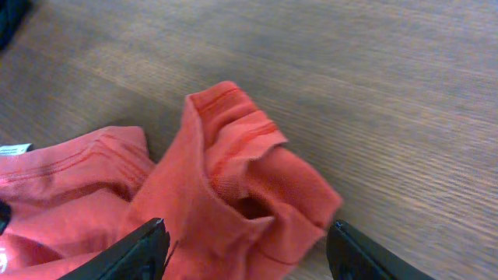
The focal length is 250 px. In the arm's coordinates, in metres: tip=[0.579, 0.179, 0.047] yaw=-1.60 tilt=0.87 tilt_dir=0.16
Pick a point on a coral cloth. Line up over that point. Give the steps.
Coral cloth: at (246, 204)
Going straight down, the gripper lands at: (259, 235)
Offset right in the picture ≈ -0.006 m
Offset up in the picture ≈ 0.015 m
Picture right, in the arm's axes = (cos(yaw), sin(yaw)) = (cos(-1.60), sin(-1.60)) = (-0.029, -1.000)
Picture up, in the arm's axes = (-sin(yaw), cos(yaw)) = (1.000, -0.029)
Move = offset right * picture right + offset up * picture up = -0.006 * (-0.029, -1.000) + 0.015 * (1.000, -0.029) = (0.015, 0.006) m
Goal = tip + move = (0.579, 0.179) + (0.015, 0.006) = (0.594, 0.185) m
Distance to move = sqrt(0.015^2 + 0.006^2) = 0.016 m
Lined up before the move (within 0.02 m)? 0.016 < 0.02, so yes
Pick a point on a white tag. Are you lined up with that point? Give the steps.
White tag: at (12, 150)
Going straight down, the gripper lands at: (259, 235)
Offset right in the picture ≈ -0.217 m
Offset up in the picture ≈ 0.071 m
Picture right, in the arm's axes = (cos(yaw), sin(yaw)) = (cos(-1.60), sin(-1.60)) = (-0.029, -1.000)
Picture up, in the arm's axes = (-sin(yaw), cos(yaw)) = (1.000, -0.029)
Move = offset right * picture right + offset up * picture up = -0.217 * (-0.029, -1.000) + 0.071 * (1.000, -0.029) = (0.077, 0.215) m
Goal = tip + move = (0.579, 0.179) + (0.077, 0.215) = (0.656, 0.394) m
Distance to move = sqrt(0.077^2 + 0.215^2) = 0.228 m
Lined up (within 0.02 m)? 0.228 >= 0.02, so no
